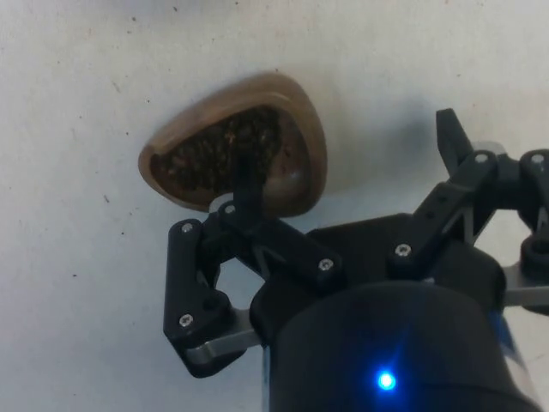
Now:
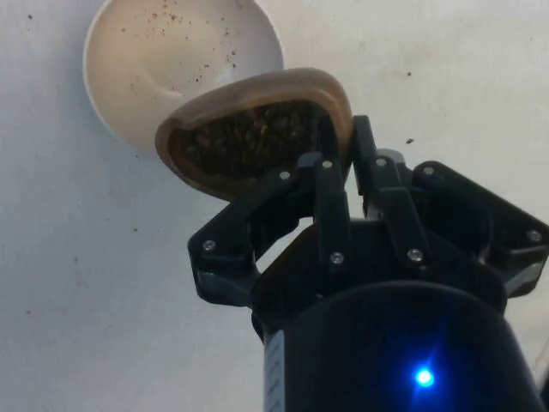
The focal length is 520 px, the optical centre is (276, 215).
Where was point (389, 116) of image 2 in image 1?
out of view
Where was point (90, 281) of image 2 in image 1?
[118, 235]
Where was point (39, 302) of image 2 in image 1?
[68, 268]
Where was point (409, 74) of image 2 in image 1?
out of view
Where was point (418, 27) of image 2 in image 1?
out of view
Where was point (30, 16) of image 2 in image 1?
out of view
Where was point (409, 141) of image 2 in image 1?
out of view
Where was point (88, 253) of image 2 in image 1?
[102, 196]
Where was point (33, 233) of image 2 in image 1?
[23, 174]
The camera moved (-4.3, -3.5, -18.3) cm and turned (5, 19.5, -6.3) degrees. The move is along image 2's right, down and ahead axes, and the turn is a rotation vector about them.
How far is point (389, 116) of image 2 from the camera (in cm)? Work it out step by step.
Same point in image 1: out of view, so can't triangulate
Depth by eye ≈ 41.0 cm
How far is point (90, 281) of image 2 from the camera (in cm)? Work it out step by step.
Same point in image 1: (118, 235)
Lens distortion: small
With the camera's turn undone = (118, 235) rotated by (-5, -19.5, 6.3) degrees = (-113, 257)
Disparity in x = -113 − 90 = -203 px
Pixels from centre = -113 − 276 = -389 px
Depth = (focal length × move right − pixels from centre × move ahead) ÷ disparity = (520 × (-4.3) − (-389) × (-18.3)) ÷ (-203) = (-2236 − 7118.7) ÷ (-203) = -9354.7 ÷ (-203) = 46.1 cm
